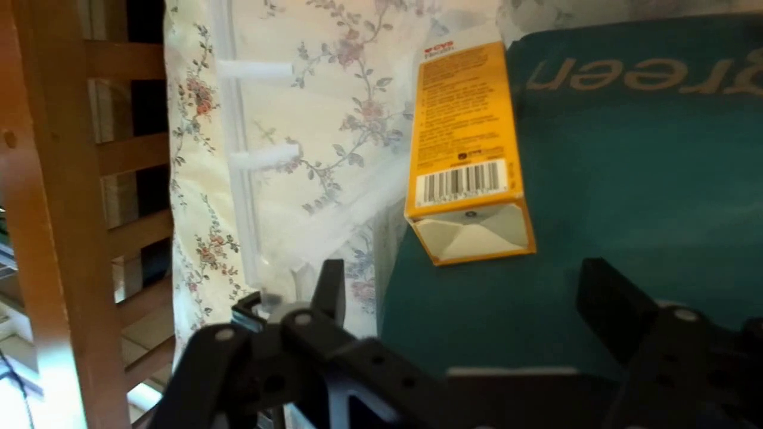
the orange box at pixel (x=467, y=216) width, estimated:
5 centimeters.
